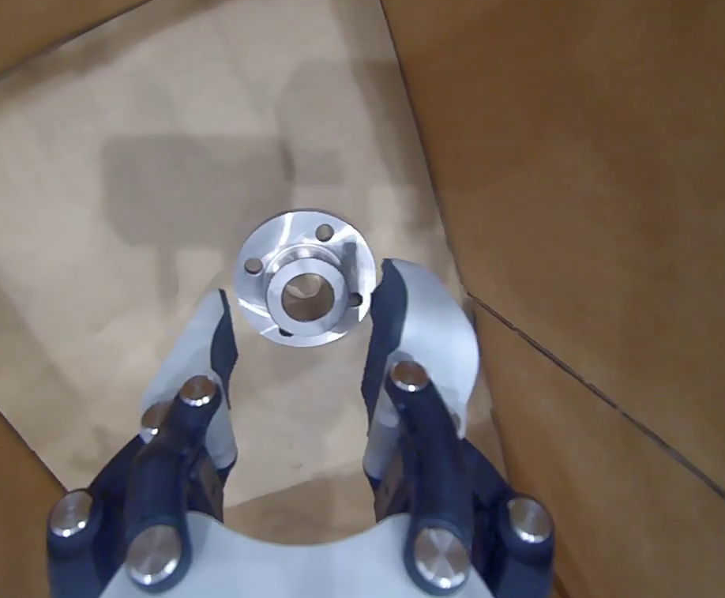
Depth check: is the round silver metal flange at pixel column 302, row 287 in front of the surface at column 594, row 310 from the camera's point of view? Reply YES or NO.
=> NO
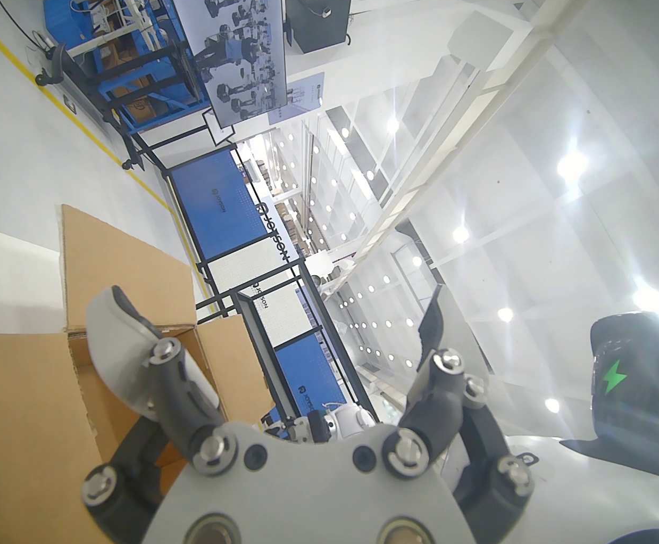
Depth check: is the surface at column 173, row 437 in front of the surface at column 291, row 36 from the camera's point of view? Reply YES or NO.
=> YES
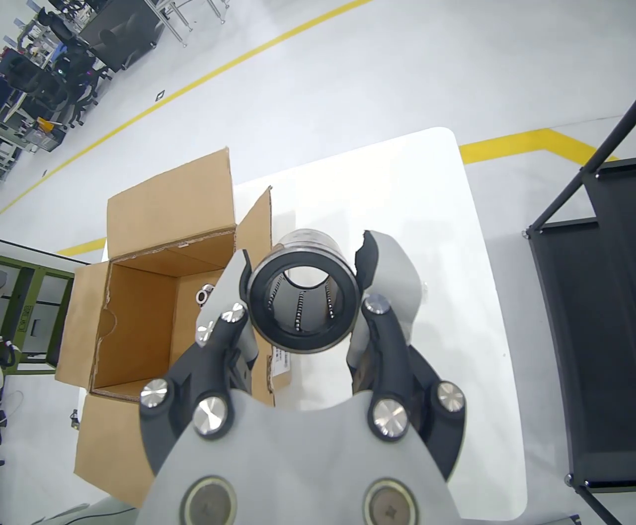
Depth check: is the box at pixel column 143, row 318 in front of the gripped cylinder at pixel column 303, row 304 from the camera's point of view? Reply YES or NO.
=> NO
